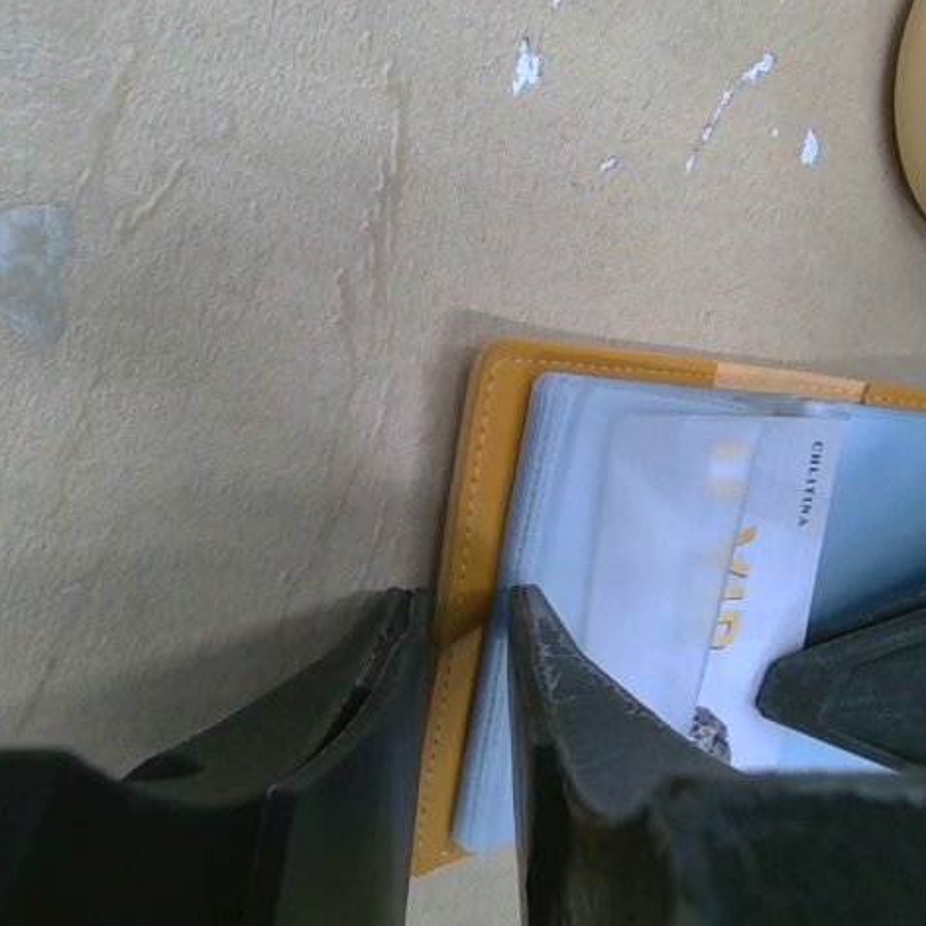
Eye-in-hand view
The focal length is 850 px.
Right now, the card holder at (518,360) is 4 centimeters from the gripper tips.
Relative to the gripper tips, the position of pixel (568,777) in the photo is lower.
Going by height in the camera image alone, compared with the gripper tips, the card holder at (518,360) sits higher.
